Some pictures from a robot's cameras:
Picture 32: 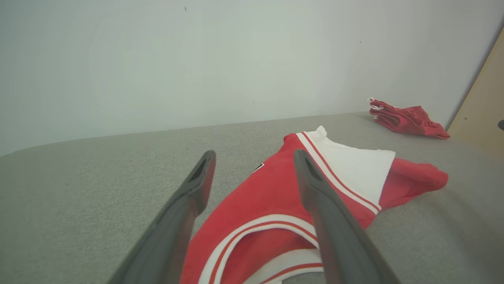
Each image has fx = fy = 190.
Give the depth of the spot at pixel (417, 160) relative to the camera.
around 0.357m
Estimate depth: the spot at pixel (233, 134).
around 0.397m
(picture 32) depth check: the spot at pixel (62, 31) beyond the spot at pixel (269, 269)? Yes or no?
yes
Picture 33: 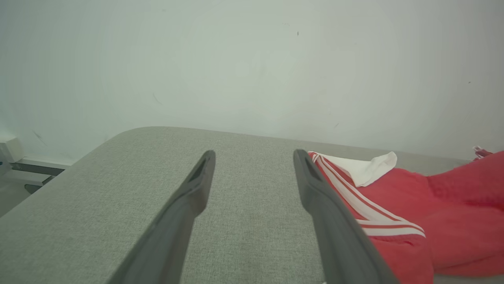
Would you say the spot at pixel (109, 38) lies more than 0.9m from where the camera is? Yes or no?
no
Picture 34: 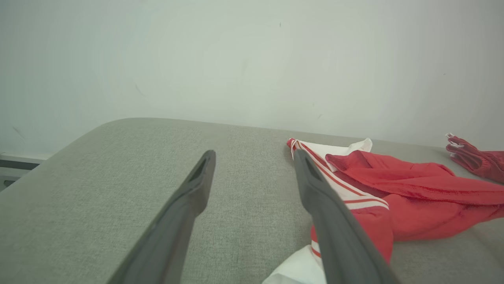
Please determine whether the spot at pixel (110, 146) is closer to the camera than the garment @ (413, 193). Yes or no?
no
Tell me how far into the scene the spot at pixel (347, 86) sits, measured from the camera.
around 0.602m
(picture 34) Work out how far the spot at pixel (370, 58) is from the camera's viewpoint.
around 0.565m
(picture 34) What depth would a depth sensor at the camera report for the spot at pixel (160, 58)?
around 0.541m
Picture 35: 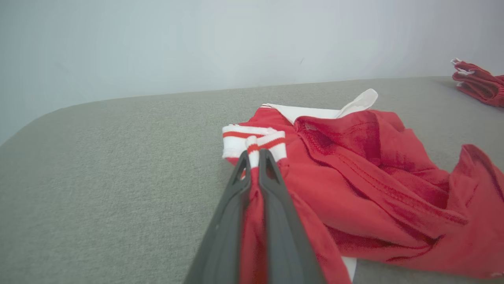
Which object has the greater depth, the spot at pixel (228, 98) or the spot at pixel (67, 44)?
the spot at pixel (67, 44)
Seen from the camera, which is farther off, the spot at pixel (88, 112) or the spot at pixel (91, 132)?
the spot at pixel (88, 112)
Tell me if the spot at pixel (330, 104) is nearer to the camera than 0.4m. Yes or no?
yes
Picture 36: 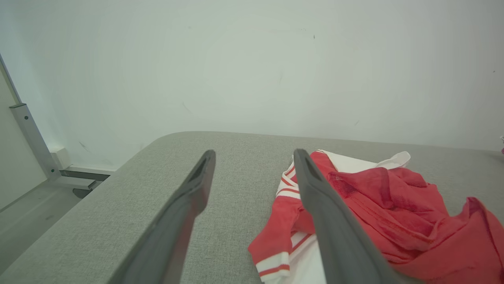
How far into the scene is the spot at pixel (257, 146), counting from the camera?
around 0.425m
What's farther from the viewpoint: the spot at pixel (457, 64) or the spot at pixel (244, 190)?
the spot at pixel (457, 64)
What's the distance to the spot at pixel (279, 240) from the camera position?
around 0.173m
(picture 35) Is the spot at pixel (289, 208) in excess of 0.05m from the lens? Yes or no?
yes
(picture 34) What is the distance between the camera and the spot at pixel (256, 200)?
around 0.252m
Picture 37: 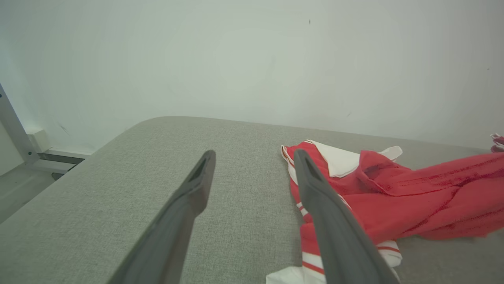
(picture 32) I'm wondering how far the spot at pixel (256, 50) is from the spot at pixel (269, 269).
around 0.552m
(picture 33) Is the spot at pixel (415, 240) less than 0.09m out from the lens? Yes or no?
no
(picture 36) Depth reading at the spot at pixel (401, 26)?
around 0.505m
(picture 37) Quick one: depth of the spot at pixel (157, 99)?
around 0.630m
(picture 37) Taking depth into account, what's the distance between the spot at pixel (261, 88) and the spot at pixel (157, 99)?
around 0.351m
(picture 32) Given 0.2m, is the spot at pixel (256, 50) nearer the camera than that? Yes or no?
no
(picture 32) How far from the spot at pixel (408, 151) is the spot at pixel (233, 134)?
around 0.364m
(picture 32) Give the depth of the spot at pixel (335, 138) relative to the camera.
around 0.405m
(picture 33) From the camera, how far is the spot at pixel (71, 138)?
around 0.643m
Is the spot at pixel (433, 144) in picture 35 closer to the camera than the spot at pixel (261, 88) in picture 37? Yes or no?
yes
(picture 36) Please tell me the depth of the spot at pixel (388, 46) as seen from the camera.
around 0.529m
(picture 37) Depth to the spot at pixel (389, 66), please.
around 0.542m
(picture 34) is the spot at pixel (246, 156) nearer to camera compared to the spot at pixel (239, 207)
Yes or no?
no
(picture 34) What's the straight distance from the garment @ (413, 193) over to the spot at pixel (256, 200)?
around 0.212m
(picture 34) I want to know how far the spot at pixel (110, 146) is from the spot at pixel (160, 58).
around 0.336m
